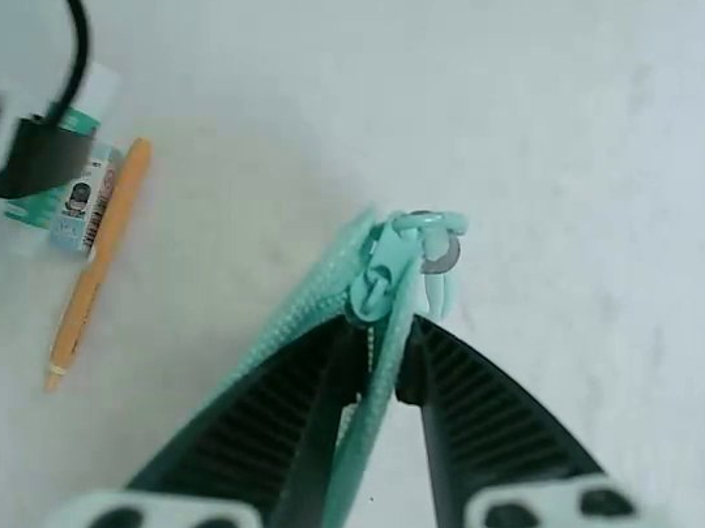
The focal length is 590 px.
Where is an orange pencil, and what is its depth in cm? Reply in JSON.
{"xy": [97, 262], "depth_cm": 29.1}
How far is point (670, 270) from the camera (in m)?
0.320
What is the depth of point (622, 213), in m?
0.322
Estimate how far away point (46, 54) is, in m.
0.315
